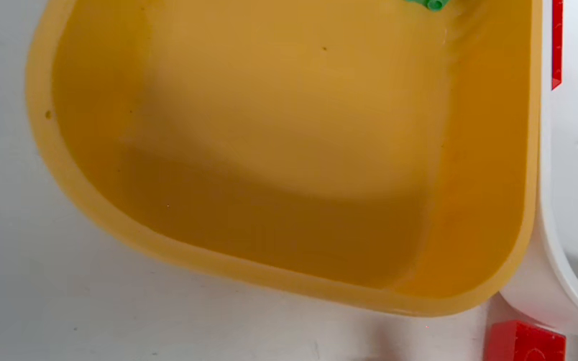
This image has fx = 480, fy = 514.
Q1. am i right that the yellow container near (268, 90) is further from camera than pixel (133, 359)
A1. Yes

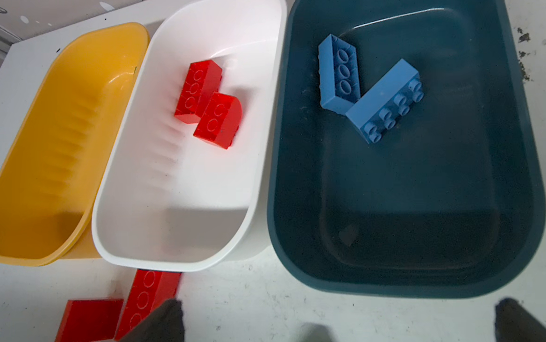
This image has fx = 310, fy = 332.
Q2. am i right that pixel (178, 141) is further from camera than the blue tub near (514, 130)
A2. Yes

